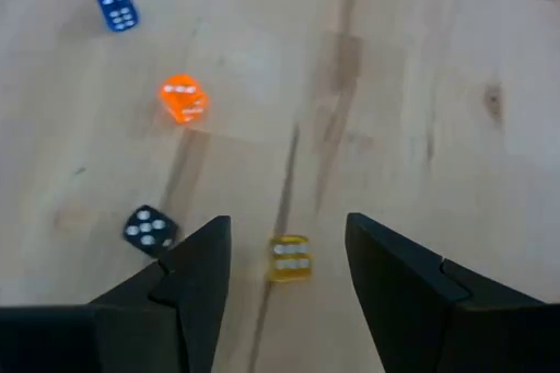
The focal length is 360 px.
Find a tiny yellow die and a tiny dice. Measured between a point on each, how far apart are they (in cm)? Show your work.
Tiny yellow die: at (291, 257), depth ~ 11.8 cm
Tiny dice: at (150, 231), depth ~ 11.6 cm
Gap in the image plane ~ 4.7 cm
Depth gap = 11.8 - 11.6 = 0.2 cm
Straight-line distance = sqrt(gap in the image plane**2 + depth gap**2) = sqrt(4.7**2 + 0.2**2) = 4.7 cm
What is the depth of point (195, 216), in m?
0.132
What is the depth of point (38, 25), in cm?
15.9
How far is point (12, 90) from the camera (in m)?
0.147
